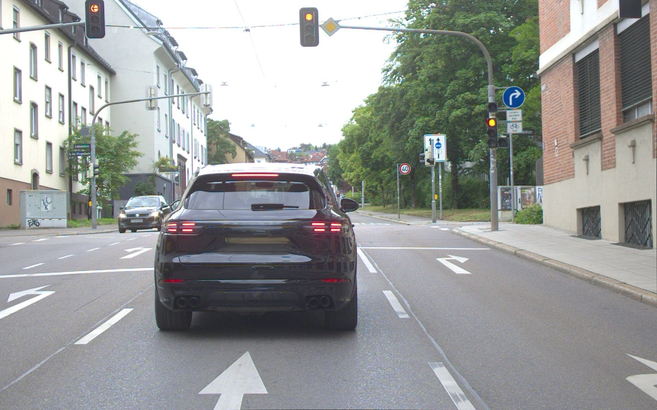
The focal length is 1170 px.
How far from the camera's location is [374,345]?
1085cm

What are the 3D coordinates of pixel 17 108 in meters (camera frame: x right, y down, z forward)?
(-13.93, -4.16, 52.84)

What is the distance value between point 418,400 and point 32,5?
51150mm

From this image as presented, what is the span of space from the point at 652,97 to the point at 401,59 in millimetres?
50640

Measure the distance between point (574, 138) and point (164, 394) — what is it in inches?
883

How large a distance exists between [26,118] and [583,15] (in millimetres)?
33178

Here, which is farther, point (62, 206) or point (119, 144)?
point (119, 144)

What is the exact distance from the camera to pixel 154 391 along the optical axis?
8.49 metres

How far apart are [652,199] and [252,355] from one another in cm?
1405

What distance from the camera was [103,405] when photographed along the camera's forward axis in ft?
26.0

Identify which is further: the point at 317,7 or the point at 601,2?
the point at 317,7

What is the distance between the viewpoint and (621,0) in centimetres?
2447

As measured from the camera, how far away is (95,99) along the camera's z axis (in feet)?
233

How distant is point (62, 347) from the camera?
10.7 meters

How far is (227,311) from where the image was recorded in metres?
10.7

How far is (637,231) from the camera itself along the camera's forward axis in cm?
2395

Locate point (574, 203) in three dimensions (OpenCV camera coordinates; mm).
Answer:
(6182, 76, 29251)

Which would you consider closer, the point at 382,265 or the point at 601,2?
the point at 382,265

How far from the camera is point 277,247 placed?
10635mm

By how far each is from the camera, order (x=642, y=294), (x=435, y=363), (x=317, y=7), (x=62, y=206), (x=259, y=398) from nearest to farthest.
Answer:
(x=259, y=398) → (x=435, y=363) → (x=642, y=294) → (x=317, y=7) → (x=62, y=206)

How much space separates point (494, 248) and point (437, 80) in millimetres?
30142

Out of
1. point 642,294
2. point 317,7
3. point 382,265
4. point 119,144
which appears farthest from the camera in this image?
point 119,144

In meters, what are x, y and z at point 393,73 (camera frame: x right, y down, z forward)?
(3.71, -7.01, 64.96)
